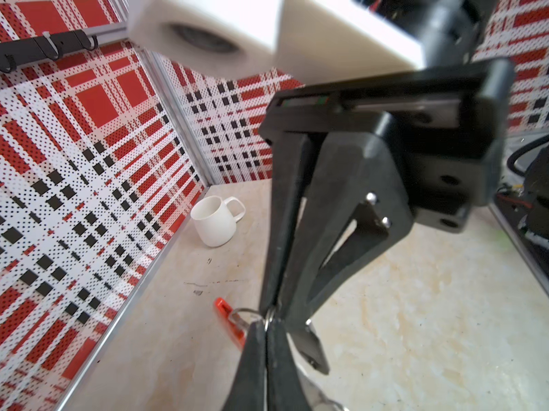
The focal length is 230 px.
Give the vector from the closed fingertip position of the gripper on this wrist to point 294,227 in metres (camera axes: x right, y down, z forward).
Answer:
(0.013, -0.041, 0.009)

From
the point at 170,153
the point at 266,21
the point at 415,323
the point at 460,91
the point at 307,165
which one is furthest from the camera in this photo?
the point at 170,153

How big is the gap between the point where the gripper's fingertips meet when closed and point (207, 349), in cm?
36.1

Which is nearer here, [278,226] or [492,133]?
[492,133]

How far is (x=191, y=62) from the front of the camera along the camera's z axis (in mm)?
67

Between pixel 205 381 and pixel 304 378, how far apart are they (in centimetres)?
16.3

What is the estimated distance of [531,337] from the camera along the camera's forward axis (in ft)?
0.981

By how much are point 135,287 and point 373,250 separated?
2.046ft

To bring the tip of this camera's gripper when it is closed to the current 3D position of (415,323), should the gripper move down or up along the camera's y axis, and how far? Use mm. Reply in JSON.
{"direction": "down", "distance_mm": 108}

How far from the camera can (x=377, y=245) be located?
114 millimetres

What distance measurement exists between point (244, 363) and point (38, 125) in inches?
22.06

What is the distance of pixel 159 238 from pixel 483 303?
70.5 centimetres

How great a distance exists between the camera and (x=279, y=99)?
0.416 feet

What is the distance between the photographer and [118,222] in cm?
54.7

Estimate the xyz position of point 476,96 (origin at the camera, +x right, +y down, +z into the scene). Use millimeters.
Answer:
(58, -29, 69)

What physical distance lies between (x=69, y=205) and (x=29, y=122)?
150 millimetres

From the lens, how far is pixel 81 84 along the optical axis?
466 millimetres

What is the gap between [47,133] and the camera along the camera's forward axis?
1.356 feet

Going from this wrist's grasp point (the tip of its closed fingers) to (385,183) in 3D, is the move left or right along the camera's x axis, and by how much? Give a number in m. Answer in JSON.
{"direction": "right", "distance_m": 0.049}

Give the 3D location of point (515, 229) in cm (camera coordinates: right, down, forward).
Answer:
(39.3, 3.7, 39.3)

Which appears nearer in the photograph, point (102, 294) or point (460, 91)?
point (460, 91)

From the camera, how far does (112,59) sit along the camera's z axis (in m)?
0.531

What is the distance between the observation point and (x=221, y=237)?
1.803ft

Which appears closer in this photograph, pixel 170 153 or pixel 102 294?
pixel 102 294

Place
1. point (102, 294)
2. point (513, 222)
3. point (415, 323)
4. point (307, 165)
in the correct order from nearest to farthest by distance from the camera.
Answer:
point (307, 165), point (415, 323), point (513, 222), point (102, 294)

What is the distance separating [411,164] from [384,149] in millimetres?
23

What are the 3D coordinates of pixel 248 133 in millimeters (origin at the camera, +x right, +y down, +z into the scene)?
(-80, -210, 716)
